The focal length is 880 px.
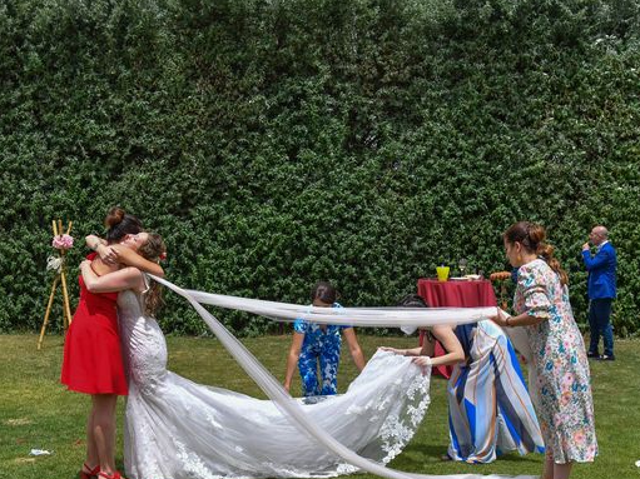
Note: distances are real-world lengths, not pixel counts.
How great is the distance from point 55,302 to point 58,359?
2235 mm

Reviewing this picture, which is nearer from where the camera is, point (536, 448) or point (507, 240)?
point (507, 240)

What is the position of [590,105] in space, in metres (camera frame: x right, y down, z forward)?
(4.05, -2.01, 13.24)

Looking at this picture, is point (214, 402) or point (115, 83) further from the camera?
point (115, 83)

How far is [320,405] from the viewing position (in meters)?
6.48

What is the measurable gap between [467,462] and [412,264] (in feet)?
21.2

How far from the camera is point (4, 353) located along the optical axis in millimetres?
11626

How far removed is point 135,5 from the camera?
13.3 m

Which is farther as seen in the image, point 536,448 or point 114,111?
point 114,111

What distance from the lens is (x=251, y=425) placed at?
20.9 ft

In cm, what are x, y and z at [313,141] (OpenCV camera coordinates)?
(-9, -147, 1327)

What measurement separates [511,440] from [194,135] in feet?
25.7

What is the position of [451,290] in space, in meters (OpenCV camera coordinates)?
(1.54, 0.60, 10.33)

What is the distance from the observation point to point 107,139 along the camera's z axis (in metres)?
13.4

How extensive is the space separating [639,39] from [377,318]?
898 cm

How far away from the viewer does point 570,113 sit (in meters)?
13.2

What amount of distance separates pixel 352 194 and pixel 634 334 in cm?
466

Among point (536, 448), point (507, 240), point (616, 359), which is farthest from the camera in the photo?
point (616, 359)

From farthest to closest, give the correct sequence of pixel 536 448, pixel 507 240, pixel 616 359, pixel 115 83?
pixel 115 83 → pixel 616 359 → pixel 536 448 → pixel 507 240

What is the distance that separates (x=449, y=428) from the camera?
25.2ft

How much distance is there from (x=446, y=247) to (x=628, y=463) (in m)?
6.61

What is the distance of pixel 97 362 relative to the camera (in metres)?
5.87

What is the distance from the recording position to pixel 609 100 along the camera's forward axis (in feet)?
43.5
